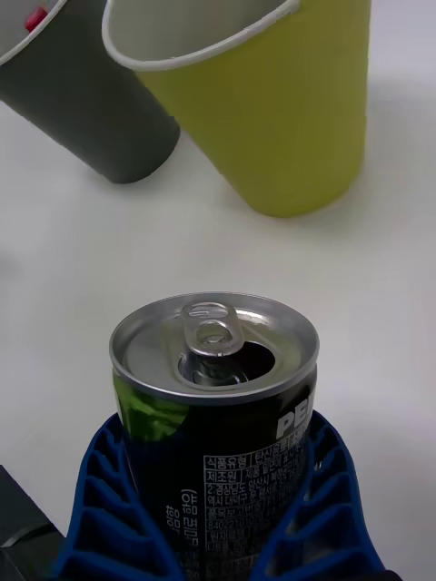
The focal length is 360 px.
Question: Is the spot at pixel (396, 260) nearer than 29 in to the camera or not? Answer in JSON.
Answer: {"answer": true}

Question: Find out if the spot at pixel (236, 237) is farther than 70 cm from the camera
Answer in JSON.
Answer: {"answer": false}

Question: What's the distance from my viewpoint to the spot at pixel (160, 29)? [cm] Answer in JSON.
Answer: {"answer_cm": 33.5}

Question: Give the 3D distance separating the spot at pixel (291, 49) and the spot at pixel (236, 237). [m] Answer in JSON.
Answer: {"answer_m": 0.227}

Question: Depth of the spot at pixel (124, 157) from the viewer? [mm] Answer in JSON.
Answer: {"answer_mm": 501}

